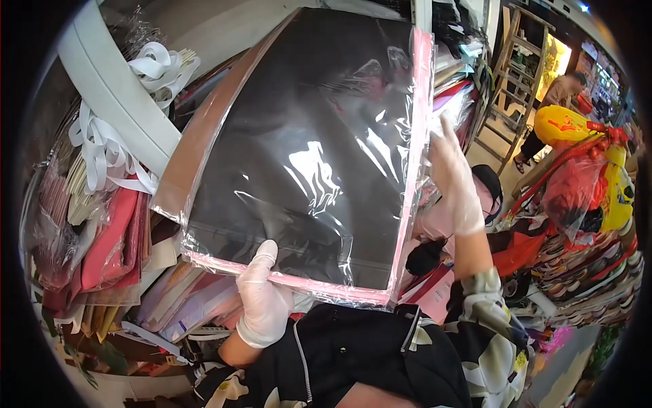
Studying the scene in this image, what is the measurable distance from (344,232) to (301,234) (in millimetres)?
52

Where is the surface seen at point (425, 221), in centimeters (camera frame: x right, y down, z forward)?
(52.9, 10.2, 111.5)

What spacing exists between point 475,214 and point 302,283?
294 millimetres

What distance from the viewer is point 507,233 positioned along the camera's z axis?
2.638 ft

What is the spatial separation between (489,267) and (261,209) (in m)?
0.393

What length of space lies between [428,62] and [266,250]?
44.6 cm

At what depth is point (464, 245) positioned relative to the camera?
12.44 inches

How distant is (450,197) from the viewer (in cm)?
31.2

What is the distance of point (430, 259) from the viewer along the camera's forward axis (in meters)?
1.203

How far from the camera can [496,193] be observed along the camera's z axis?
3.085 ft

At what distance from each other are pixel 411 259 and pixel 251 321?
1.120 metres

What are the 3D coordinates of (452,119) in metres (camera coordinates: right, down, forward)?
(0.470, -0.333, 0.674)

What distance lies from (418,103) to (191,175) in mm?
374

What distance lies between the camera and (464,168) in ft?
0.904

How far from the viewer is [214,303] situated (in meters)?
0.470

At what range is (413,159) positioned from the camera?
0.967 feet

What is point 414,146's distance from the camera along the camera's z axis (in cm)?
29.7

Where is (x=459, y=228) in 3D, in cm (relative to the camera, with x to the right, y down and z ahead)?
(22.3, 4.3, 31.7)
